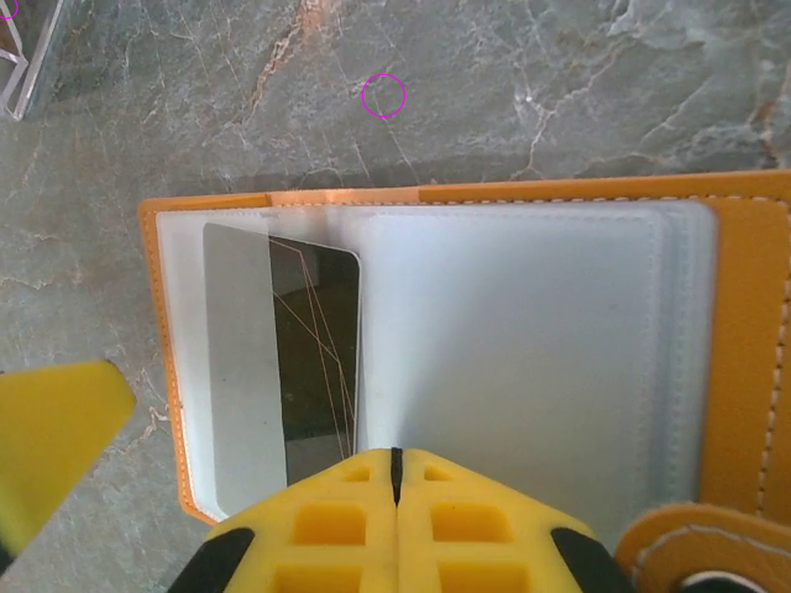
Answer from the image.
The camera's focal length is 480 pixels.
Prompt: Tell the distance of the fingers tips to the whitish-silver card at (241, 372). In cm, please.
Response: 5.9cm.

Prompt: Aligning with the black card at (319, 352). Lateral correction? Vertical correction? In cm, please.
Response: 1.9cm left, then 1.1cm up.

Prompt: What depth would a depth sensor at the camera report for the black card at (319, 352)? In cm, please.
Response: 11.1cm.

